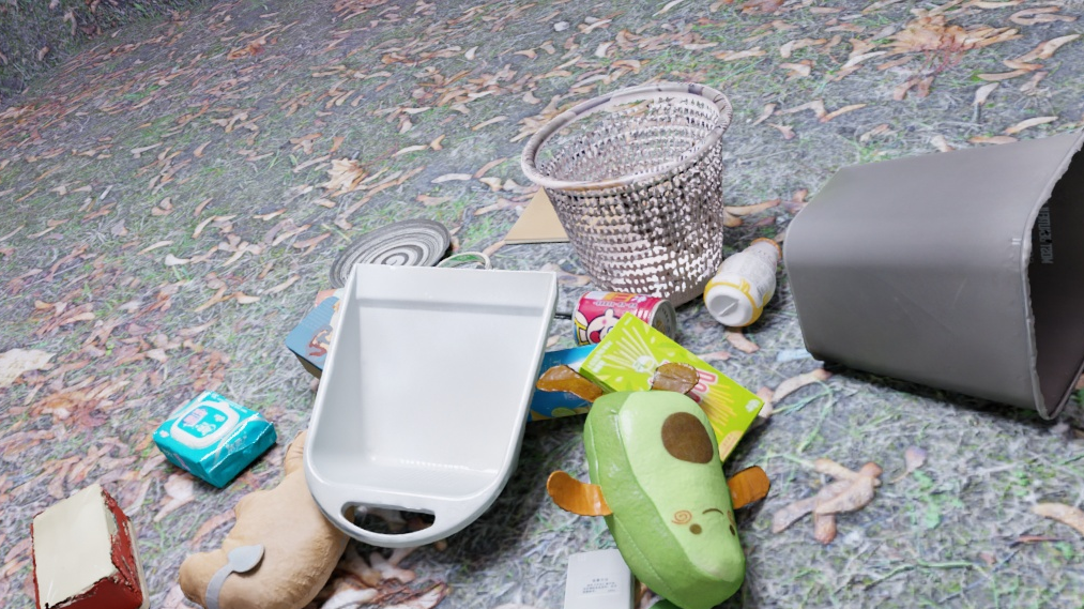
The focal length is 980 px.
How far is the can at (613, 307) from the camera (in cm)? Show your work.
Opposite edges: (573, 319), (675, 313)
Physical size ≈ 10.8 cm
Size in the image = √((675 − 573)² + (319 − 313)²) = 102 px
Distance = focal length × physical size / size in the image = 980 × 10.8 / 102 = 103.8 cm
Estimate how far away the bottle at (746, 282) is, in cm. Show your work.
Opposite edges: (775, 241), (717, 321)
Physical size ≈ 10.4 cm
Size in the image = √((775 − 717)² + (321 − 241)²) = 99 px
Distance = focal length × physical size / size in the image = 980 × 10.4 / 99 = 102.9 cm
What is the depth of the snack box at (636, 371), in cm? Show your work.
Opposite edges: (600, 340), (745, 433)
Physical size ≈ 15.8 cm
Size in the image = √((745 − 600)² + (433 − 340)²) = 172 px
Distance = focal length × physical size / size in the image = 980 × 15.8 / 172 = 90.0 cm
